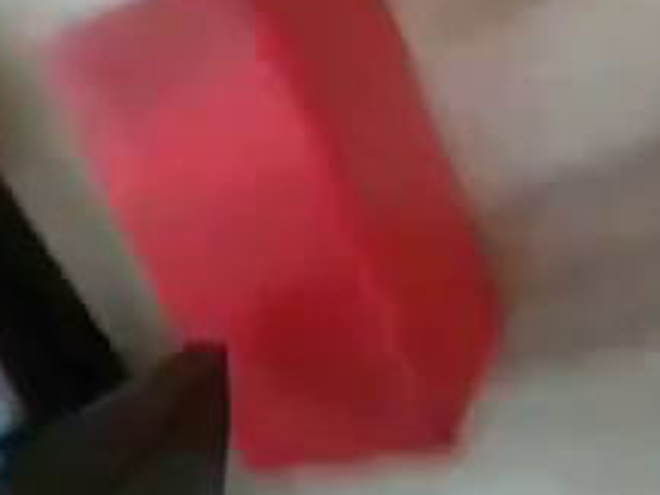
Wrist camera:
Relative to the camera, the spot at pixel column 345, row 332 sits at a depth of 11.1 centimetres.
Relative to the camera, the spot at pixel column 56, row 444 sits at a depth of 8.1 centimetres.
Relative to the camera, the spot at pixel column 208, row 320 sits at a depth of 11.6 centimetres.
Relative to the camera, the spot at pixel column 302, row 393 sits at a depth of 11.7 centimetres.
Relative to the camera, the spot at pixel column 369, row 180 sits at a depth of 10.9 centimetres.
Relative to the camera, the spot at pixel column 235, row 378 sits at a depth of 11.9 centimetres.
